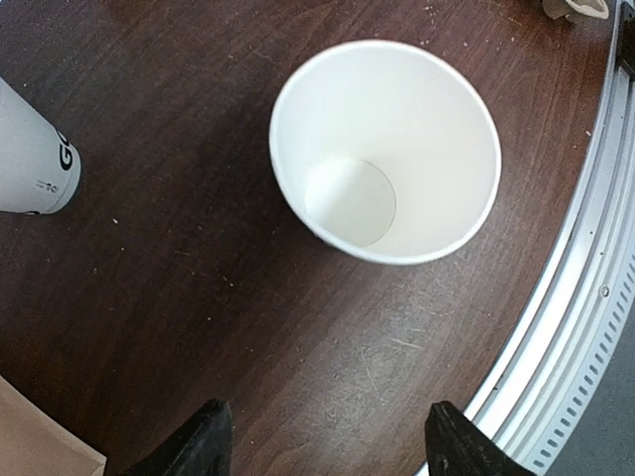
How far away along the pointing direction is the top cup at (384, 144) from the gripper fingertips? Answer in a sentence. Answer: In the gripper's forward direction, the gap from the tips to the top cup at (384, 144) measures 5.4 in.
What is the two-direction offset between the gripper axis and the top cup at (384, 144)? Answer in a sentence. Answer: The alignment correction needed for the top cup at (384, 144) in the end effector's frame is 1.3 in to the right and 2.5 in up.
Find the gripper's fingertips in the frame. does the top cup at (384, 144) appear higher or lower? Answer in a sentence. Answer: In the frame, the top cup at (384, 144) appears higher than the gripper's fingertips.
